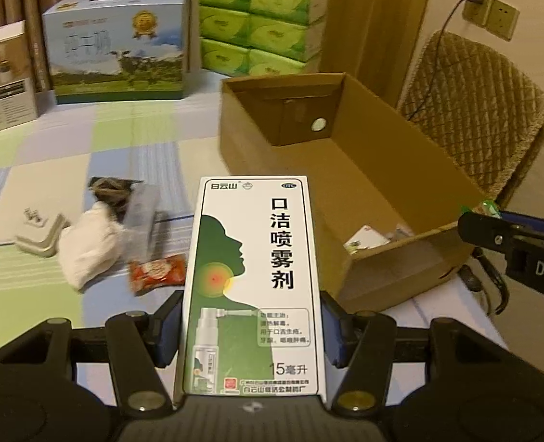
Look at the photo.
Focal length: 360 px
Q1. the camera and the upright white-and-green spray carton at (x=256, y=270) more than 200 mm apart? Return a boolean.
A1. False

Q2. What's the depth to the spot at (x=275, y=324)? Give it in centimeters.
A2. 13.0 cm.

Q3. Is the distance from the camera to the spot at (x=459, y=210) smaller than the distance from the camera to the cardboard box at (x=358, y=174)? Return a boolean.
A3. True

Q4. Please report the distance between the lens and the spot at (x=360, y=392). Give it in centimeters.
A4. Roughly 6.5 cm from the viewpoint.

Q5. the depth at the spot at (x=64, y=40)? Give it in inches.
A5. That's 20.6 in.

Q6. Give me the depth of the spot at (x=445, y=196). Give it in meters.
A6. The spot at (x=445, y=196) sits about 0.416 m away.

